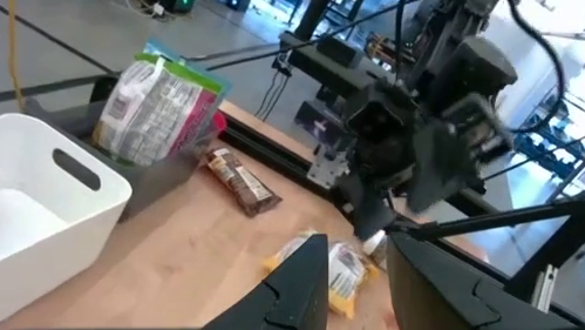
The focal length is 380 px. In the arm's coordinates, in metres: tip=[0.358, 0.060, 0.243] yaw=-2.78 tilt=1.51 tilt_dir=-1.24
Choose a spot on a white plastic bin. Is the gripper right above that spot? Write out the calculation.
White plastic bin: at (36, 243)
Where the gripper would land: below the picture
Gap right in the picture ≈ -0.138 m
Gap up in the picture ≈ 0.114 m
Picture right, in the arm's axes = (cos(yaw), sin(yaw)) = (cos(-2.78), sin(-2.78)) = (-0.935, -0.354)
Picture up, in the arm's axes = (-sin(yaw), cos(yaw)) = (0.354, -0.935)
Move = gap right * picture right + gap up * picture up = -0.138 * (-0.935, -0.354) + 0.114 * (0.354, -0.935) = (0.169, -0.058) m
New position = tip + move = (0.358, 0.060) + (0.169, -0.058) = (0.527, 0.002) m
Length of the move = sqrt(0.169^2 + (-0.058)^2) = 0.179 m
Lined up (within 0.02 m)? 0.179 >= 0.02, so no
